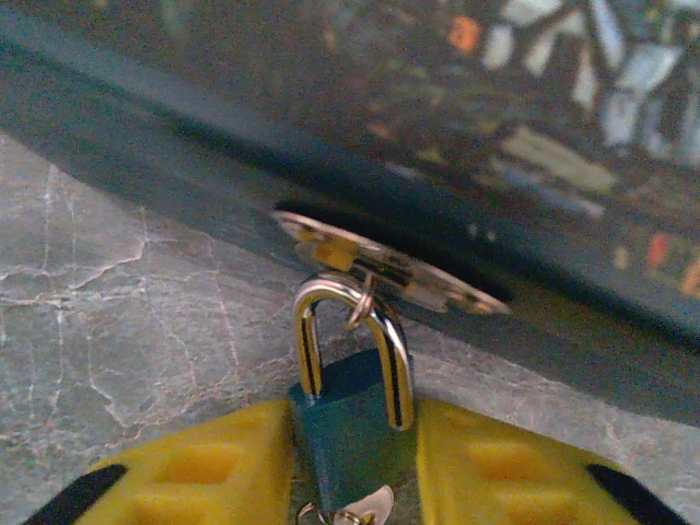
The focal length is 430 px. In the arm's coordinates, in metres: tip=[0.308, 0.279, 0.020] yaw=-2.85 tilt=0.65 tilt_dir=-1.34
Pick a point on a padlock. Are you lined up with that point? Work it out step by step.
Padlock: pixel (348, 432)
Where the gripper would land if lowered straight down: (356, 419)
Offset right in the image ≈ -0.002 m
Offset up in the image ≈ 0.001 m
Image right, in the arm's axes = (cos(yaw), sin(yaw)) = (cos(-2.85), sin(-2.85)) = (-0.958, -0.287)
Image up, in the arm's axes = (-sin(yaw), cos(yaw)) = (0.287, -0.958)
Move = offset right × image right + offset up × image up = -0.002 × (-0.958, -0.287) + 0.001 × (0.287, -0.958) = (0.002, 0.000) m
Goal = tip + move = (0.308, 0.279) + (0.002, 0.000) = (0.310, 0.279) m
Distance to move = √(0.002² + 0.000²) = 0.002 m
Lined up (within 0.02 m)? 0.002 < 0.02, so yes
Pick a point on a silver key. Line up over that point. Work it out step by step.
Silver key: pixel (366, 509)
Where the gripper would land if lowered straight down: (356, 419)
Offset right in the image ≈ 0.002 m
Offset up in the image ≈ -0.017 m
Image right, in the arm's axes = (cos(yaw), sin(yaw)) = (cos(-2.85), sin(-2.85)) = (-0.958, -0.287)
Image up, in the arm's axes = (-sin(yaw), cos(yaw)) = (0.287, -0.958)
Move = offset right × image right + offset up × image up = 0.002 × (-0.958, -0.287) + (-0.017) × (0.287, -0.958) = (-0.007, 0.016) m
Goal = tip + move = (0.308, 0.279) + (-0.007, 0.016) = (0.301, 0.295) m
Distance to move = √((-0.007)² + 0.016²) = 0.017 m
Lined up already (within 0.02 m)? 0.017 < 0.02, so yes
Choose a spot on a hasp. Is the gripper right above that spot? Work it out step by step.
Hasp: pixel (383, 263)
Where the gripper would land if lowered straight down: (356, 419)
Offset right in the image ≈ 0.002 m
Offset up in the image ≈ 0.028 m
Image right, in the arm's axes = (cos(yaw), sin(yaw)) = (cos(-2.85), sin(-2.85)) = (-0.958, -0.287)
Image up, in the arm's axes = (-sin(yaw), cos(yaw)) = (0.287, -0.958)
Move = offset right × image right + offset up × image up = 0.002 × (-0.958, -0.287) + 0.028 × (0.287, -0.958) = (0.006, -0.027) m
Goal = tip + move = (0.308, 0.279) + (0.006, -0.027) = (0.314, 0.252) m
Distance to move = √(0.006² + (-0.027)²) = 0.028 m
Lined up (within 0.02 m)? 0.028 ≥ 0.02, so no
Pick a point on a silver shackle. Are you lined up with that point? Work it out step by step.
Silver shackle: pixel (385, 328)
Where the gripper would land if lowered straight down: (356, 419)
Offset right in the image ≈ 0.003 m
Offset up in the image ≈ 0.019 m
Image right, in the arm's axes = (cos(yaw), sin(yaw)) = (cos(-2.85), sin(-2.85)) = (-0.958, -0.287)
Image up, in the arm's axes = (-sin(yaw), cos(yaw)) = (0.287, -0.958)
Move = offset right × image right + offset up × image up = 0.003 × (-0.958, -0.287) + 0.019 × (0.287, -0.958) = (0.003, -0.019) m
Goal = tip + move = (0.308, 0.279) + (0.003, -0.019) = (0.311, 0.260) m
Distance to move = √(0.003² + (-0.019)²) = 0.019 m
Lined up (within 0.02 m)? 0.019 < 0.02, so yes
